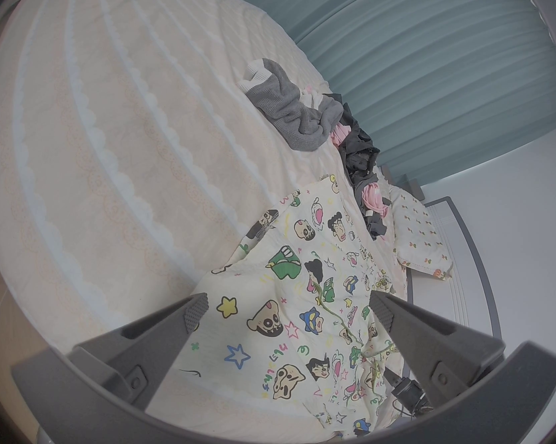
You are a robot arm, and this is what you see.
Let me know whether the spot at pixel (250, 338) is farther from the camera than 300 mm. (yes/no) No
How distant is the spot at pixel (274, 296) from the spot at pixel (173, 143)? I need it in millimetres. Around 215 mm
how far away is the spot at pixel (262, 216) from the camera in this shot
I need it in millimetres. Around 233 mm
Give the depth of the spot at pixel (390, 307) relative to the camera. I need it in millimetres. Around 70 mm
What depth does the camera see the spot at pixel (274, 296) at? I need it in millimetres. Around 204 mm
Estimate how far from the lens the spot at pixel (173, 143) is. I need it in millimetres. Around 167 mm
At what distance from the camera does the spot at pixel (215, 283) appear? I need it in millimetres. Around 162 mm
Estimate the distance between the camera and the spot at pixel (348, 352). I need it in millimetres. Around 273 mm
